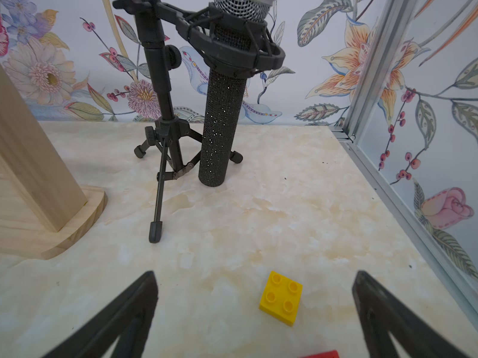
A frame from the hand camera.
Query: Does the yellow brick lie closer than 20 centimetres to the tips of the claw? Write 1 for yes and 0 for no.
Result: 1
